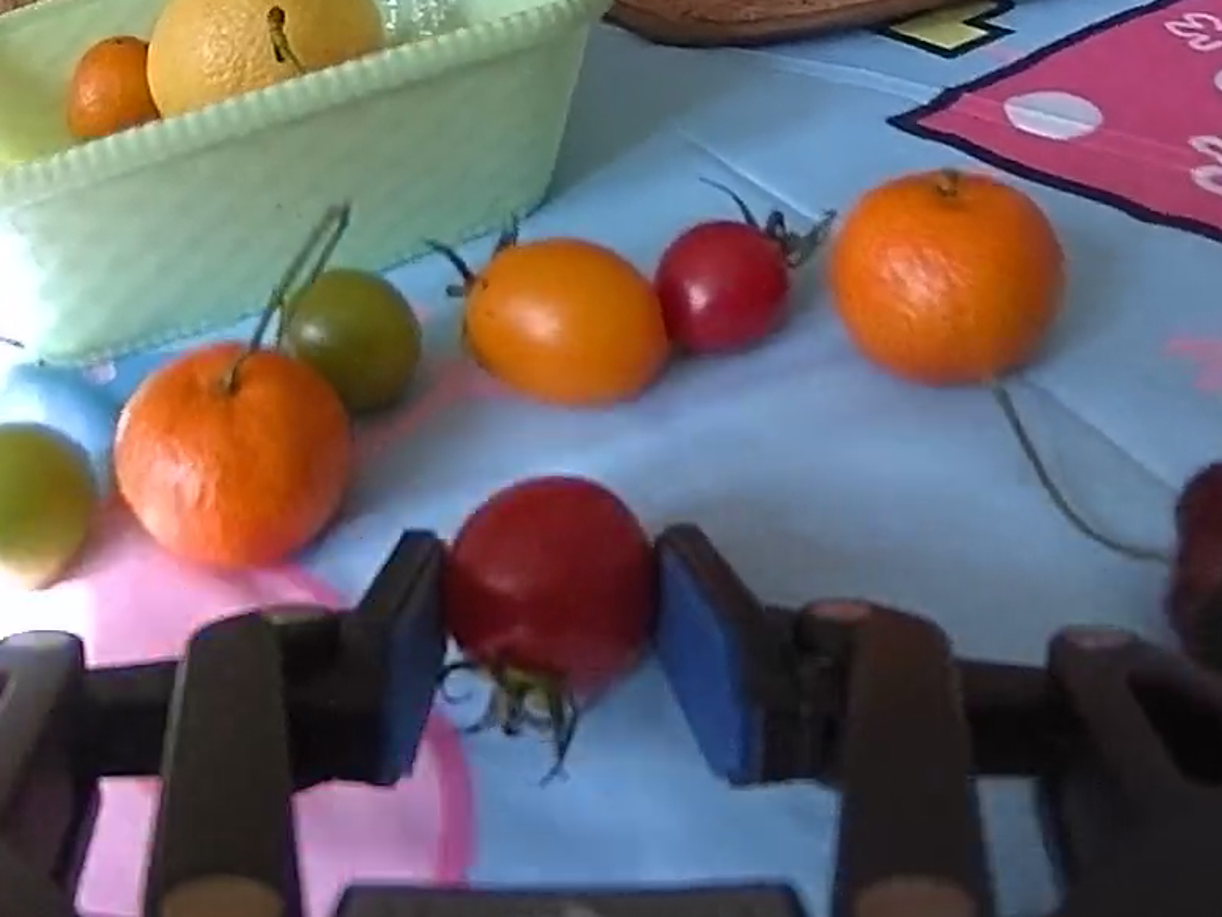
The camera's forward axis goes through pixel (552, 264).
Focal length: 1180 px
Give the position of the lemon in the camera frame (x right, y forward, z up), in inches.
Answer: [-3.1, 11.5, 2.6]
